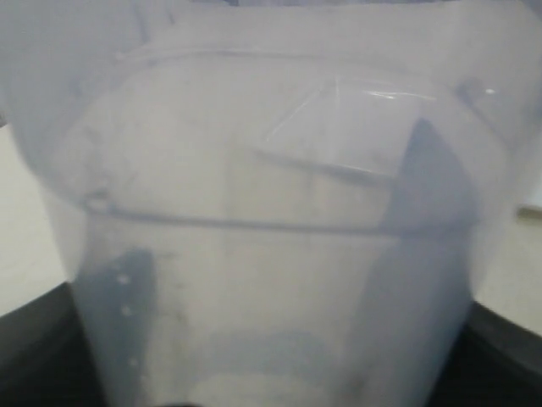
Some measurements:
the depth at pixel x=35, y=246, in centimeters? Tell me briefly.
From the lens, pixel x=35, y=246 is about 28.7 cm away.

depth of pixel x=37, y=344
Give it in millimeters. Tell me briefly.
Pixel x=37, y=344 sits 70 mm from the camera.

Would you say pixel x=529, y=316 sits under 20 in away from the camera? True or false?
True.

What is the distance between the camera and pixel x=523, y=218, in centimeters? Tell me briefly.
Pixel x=523, y=218 has a depth from the camera of 26.9 cm.

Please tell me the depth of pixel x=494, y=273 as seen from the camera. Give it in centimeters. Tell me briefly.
In camera coordinates, pixel x=494, y=273 has a depth of 23.2 cm.

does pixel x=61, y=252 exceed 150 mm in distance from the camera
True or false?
True.

